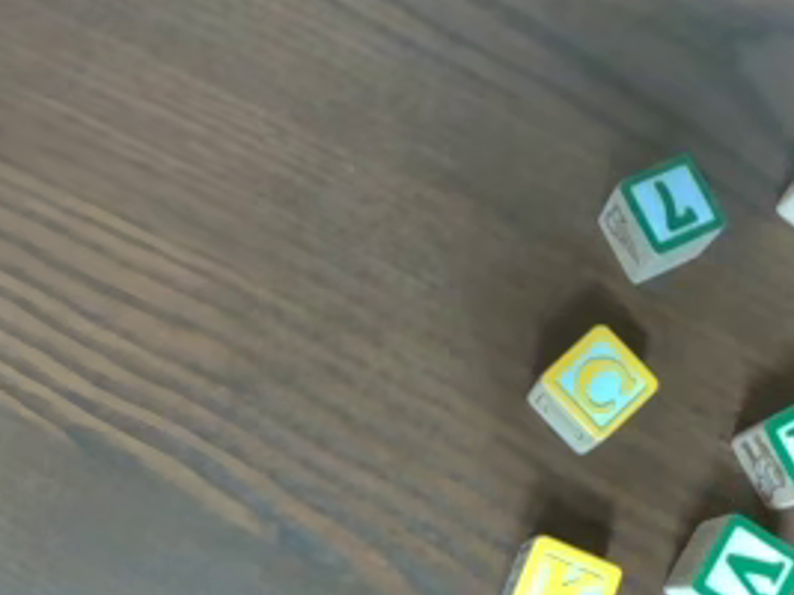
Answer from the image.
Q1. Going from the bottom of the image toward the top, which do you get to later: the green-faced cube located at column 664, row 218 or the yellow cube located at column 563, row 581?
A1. the green-faced cube

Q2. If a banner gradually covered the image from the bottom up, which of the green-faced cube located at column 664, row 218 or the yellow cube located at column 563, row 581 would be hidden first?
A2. the yellow cube

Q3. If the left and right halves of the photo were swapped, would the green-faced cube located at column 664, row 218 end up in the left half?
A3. yes

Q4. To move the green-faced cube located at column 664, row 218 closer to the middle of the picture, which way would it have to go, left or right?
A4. left

